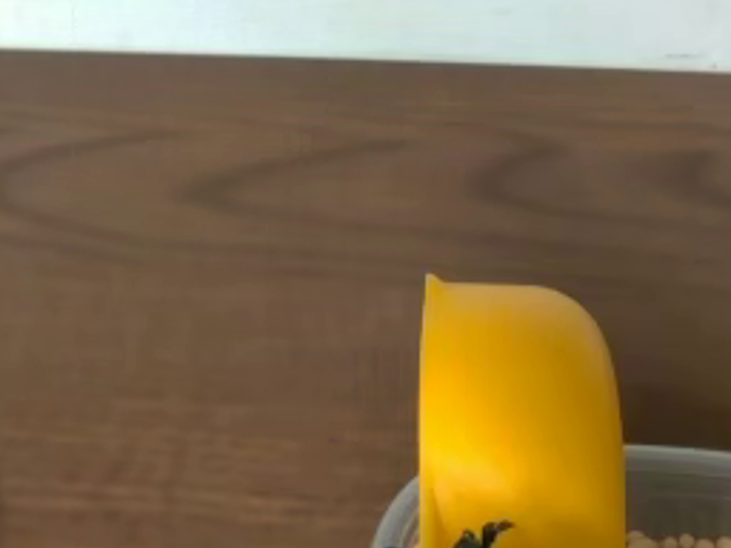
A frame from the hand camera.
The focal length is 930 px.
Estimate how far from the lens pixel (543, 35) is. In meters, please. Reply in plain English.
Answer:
In this image, the depth of pixel (543, 35) is roughly 0.497 m.
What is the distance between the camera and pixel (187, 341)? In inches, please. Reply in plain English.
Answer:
The distance from the camera to pixel (187, 341) is 15.4 in.
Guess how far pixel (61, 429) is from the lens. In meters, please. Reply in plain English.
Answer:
The camera sees pixel (61, 429) at a depth of 0.365 m.
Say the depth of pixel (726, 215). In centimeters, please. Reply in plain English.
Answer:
The camera is separated from pixel (726, 215) by 43.5 cm.
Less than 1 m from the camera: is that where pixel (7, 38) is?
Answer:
yes
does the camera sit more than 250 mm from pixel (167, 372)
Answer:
yes
